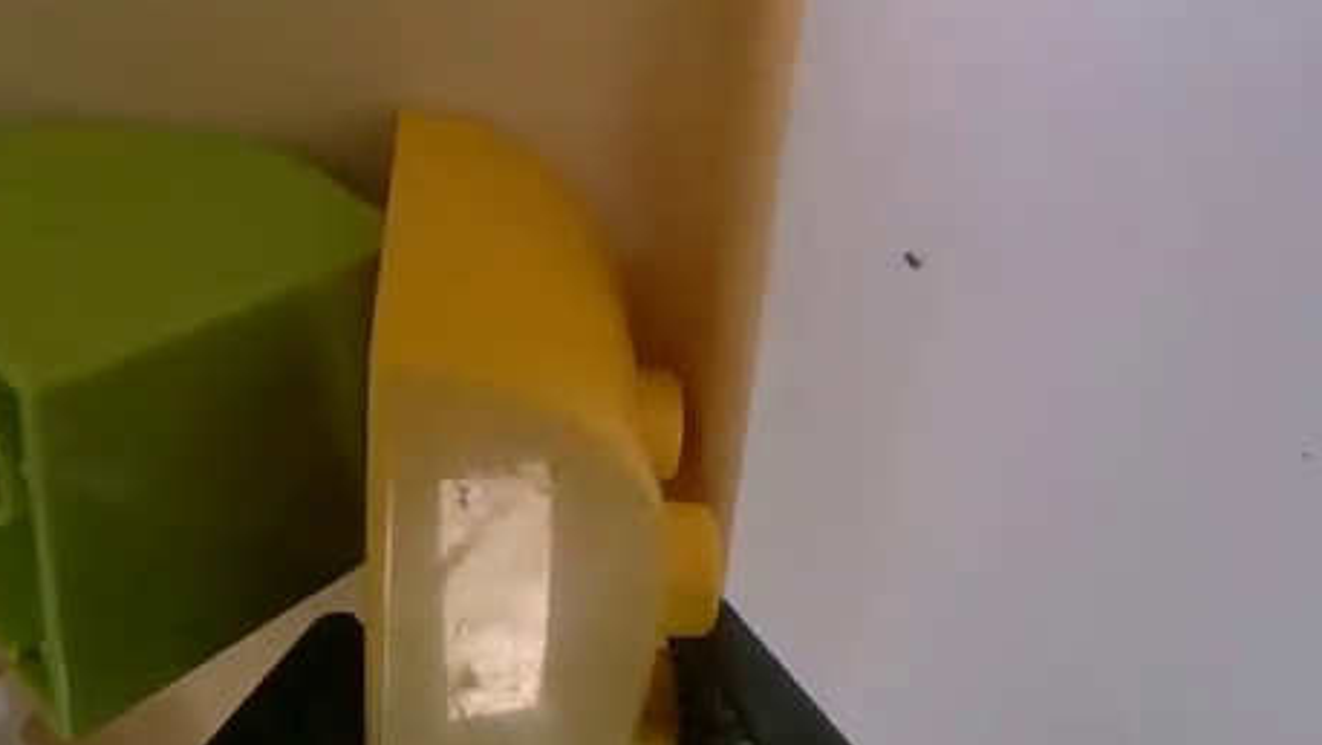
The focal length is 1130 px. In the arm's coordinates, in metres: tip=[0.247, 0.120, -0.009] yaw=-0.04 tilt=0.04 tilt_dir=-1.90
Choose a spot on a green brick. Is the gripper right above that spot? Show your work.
Green brick: at (194, 394)
Spot straight below the gripper: (524, 668)
Error right in the image ≈ -0.020 m
Error up in the image ≈ 0.035 m
Image right, in the arm's axes = (cos(yaw), sin(yaw)) = (cos(-0.04), sin(-0.04)) = (0.999, -0.040)
Image up, in the arm's axes = (-sin(yaw), cos(yaw)) = (0.040, 0.999)
Move = error right × image right + error up × image up = -0.020 × (0.999, -0.040) + 0.035 × (0.040, 0.999) = (-0.019, 0.036) m
Goal = tip + move = (0.247, 0.120) + (-0.019, 0.036) = (0.228, 0.156) m
Length of the move = √((-0.019)² + 0.036²) = 0.041 m
Lined up (within 0.02 m)? 0.041 ≥ 0.02, so no
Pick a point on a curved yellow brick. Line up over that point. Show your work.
Curved yellow brick: at (495, 570)
Spot straight below the gripper: (524, 668)
Error right in the image ≈ -0.002 m
Error up in the image ≈ 0.027 m
Image right, in the arm's axes = (cos(yaw), sin(yaw)) = (cos(-0.04), sin(-0.04)) = (0.999, -0.040)
Image up, in the arm's axes = (-sin(yaw), cos(yaw)) = (0.040, 0.999)
Move = error right × image right + error up × image up = -0.002 × (0.999, -0.040) + 0.027 × (0.040, 0.999) = (-0.001, 0.027) m
Goal = tip + move = (0.247, 0.120) + (-0.001, 0.027) = (0.246, 0.147) m
Length of the move = √((-0.001)² + 0.027²) = 0.027 m
Lined up to begin with (within 0.02 m)? 0.027 ≥ 0.02, so no
